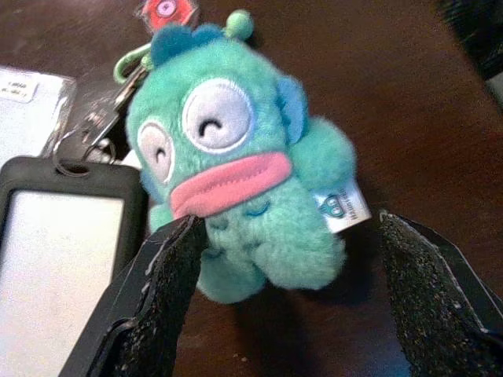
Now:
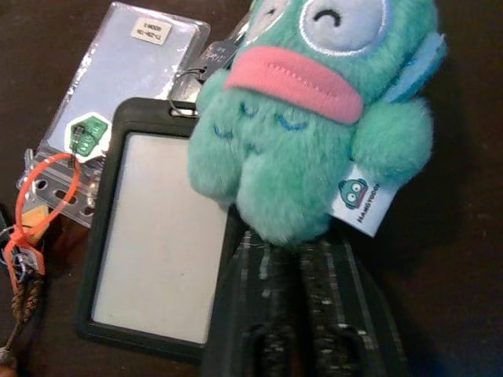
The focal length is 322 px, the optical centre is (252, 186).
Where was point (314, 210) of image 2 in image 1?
moved
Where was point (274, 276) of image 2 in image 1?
on the gripper
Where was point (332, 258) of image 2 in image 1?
on the gripper
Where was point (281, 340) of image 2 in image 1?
on the gripper
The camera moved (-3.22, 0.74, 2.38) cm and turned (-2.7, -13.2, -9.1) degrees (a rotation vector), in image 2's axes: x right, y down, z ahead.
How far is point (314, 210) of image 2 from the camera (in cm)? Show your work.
Match in image 1: it moved, so can't triangulate
Depth by eye ≈ 7.8 cm
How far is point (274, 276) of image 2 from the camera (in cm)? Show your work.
Match in image 1: it moves with the camera, so can't triangulate
Depth by eye ≈ 7.2 cm
